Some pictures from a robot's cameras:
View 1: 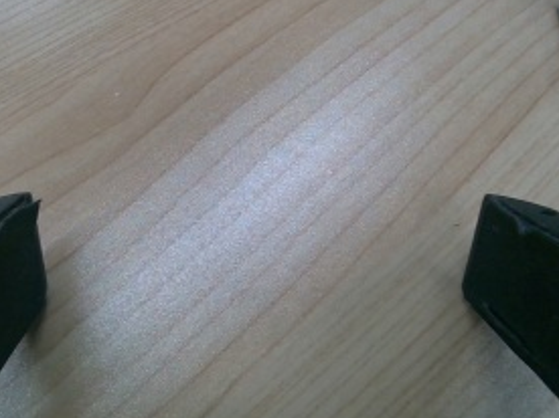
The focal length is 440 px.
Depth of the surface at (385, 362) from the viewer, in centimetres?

About 9.4 centimeters.

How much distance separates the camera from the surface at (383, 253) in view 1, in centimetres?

About 10.4 centimeters.

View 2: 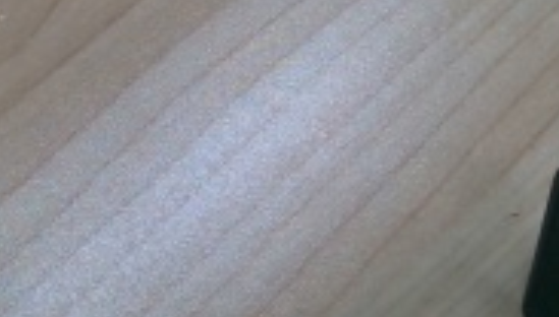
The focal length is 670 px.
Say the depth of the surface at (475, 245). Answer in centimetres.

About 10.7 centimeters.

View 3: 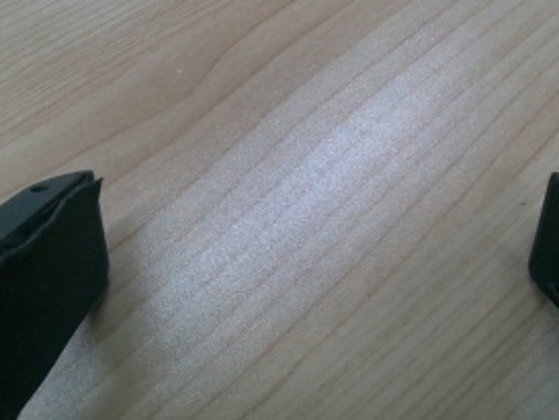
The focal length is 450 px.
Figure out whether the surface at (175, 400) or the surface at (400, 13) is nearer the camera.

The surface at (175, 400).

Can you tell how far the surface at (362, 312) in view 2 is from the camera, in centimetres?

About 10.0 centimeters.

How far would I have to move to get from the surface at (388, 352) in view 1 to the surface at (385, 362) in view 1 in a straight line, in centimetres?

About 0.2 centimeters.

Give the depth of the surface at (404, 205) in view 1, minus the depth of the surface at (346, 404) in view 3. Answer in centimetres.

2.2 centimeters.

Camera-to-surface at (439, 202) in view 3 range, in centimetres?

About 10.3 centimeters.

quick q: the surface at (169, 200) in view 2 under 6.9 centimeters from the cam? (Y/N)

N.

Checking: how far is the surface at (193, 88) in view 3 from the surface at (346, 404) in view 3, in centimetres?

About 8.2 centimeters.

